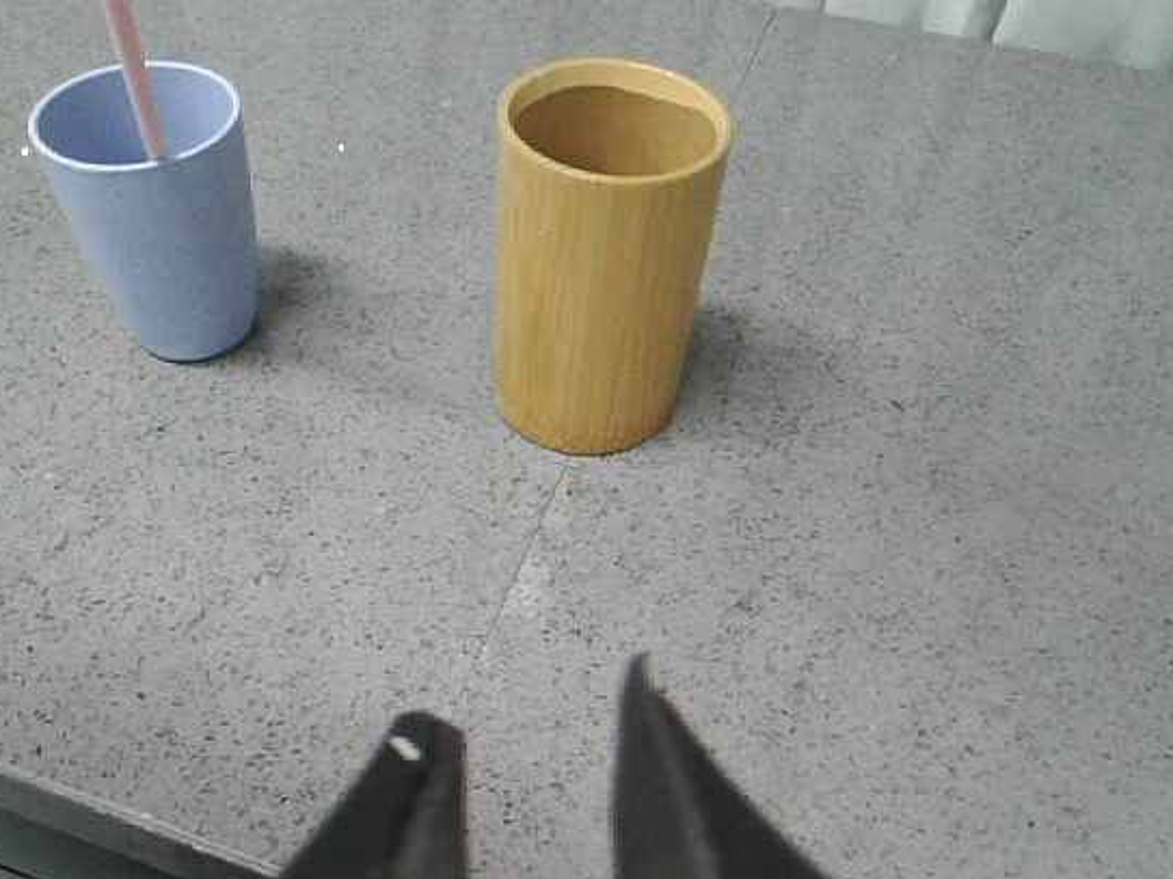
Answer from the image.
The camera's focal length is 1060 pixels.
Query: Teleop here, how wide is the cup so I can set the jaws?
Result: It measures about 72 millimeters.
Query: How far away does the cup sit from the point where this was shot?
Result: Depth: 401 millimeters.
